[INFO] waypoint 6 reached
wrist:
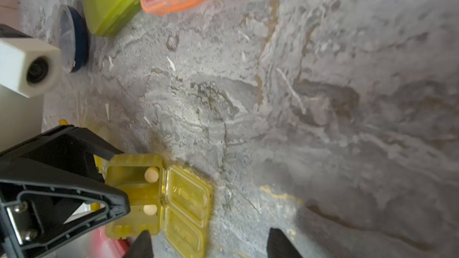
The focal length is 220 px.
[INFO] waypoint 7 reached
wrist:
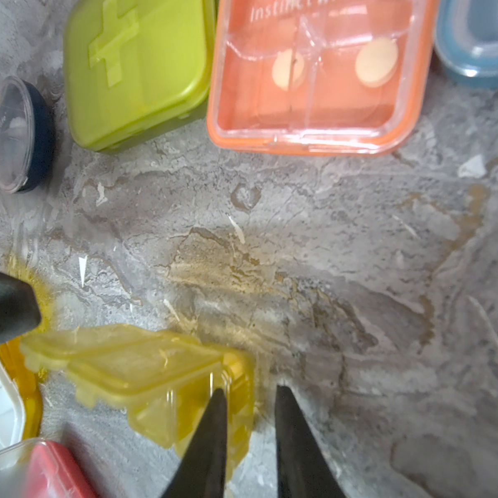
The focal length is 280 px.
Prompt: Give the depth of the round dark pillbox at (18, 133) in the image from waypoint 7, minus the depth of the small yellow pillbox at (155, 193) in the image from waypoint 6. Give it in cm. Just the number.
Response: 2.6

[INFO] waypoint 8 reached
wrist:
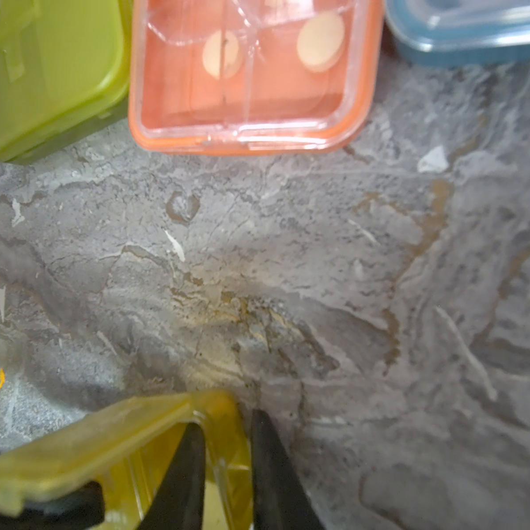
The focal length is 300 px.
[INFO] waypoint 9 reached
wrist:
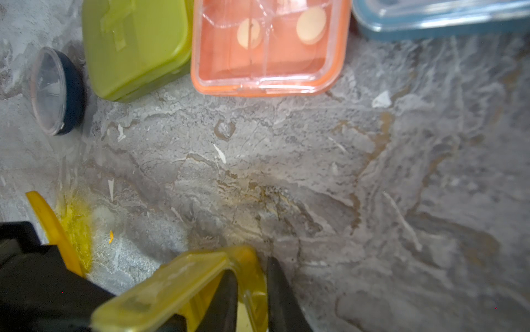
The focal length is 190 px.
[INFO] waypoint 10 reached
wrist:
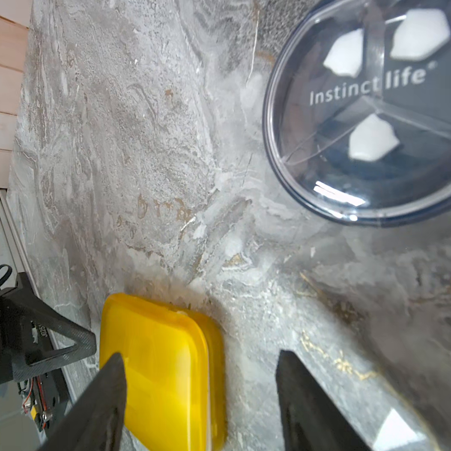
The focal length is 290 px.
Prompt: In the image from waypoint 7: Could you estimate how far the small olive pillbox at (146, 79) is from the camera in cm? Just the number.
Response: 11.8

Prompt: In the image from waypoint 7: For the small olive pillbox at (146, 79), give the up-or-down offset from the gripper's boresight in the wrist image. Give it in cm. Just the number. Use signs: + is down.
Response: -9.4

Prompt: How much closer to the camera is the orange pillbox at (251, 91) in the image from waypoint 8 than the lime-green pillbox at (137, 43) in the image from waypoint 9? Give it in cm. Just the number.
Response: 2.8

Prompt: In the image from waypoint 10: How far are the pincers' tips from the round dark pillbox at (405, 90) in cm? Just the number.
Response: 10.1

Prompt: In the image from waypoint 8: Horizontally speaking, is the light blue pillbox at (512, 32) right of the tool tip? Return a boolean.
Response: true

